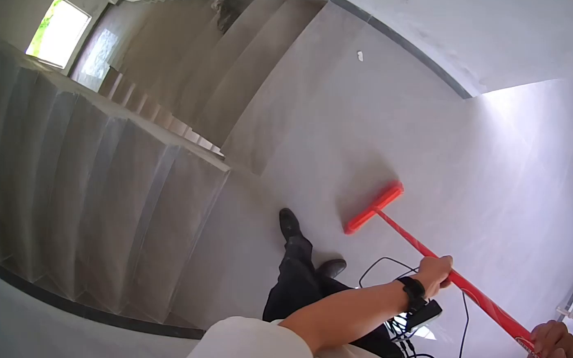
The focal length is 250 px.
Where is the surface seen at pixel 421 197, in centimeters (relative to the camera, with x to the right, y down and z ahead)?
(77.6, 10.6, 130.1)

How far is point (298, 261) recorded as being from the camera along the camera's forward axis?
78.3 cm

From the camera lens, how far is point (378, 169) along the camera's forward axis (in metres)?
1.228

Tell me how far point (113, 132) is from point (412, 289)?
3.695ft

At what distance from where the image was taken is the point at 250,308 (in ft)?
4.536

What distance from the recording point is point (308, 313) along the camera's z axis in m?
0.321

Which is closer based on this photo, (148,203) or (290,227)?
(148,203)

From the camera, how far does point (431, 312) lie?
338 millimetres

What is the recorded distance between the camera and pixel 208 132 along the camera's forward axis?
56.60 inches

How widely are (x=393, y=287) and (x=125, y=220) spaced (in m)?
1.099

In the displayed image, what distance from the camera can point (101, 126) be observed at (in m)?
0.757

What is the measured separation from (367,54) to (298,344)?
1340 mm

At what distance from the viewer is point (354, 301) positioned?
0.341m

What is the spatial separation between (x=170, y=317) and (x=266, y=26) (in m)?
1.804

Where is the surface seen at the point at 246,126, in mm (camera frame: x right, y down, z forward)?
(-206, -263, 1254)

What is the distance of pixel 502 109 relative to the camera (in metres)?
1.276

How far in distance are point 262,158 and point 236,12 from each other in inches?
46.05

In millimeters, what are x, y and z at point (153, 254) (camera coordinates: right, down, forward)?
(-691, 373, 1120)

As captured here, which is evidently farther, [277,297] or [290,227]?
[290,227]

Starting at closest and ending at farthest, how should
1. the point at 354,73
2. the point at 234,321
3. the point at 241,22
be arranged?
1. the point at 234,321
2. the point at 354,73
3. the point at 241,22

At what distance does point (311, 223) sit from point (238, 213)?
384 mm

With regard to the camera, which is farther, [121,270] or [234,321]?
[121,270]

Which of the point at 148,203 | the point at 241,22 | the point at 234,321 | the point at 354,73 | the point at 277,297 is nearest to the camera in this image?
the point at 234,321
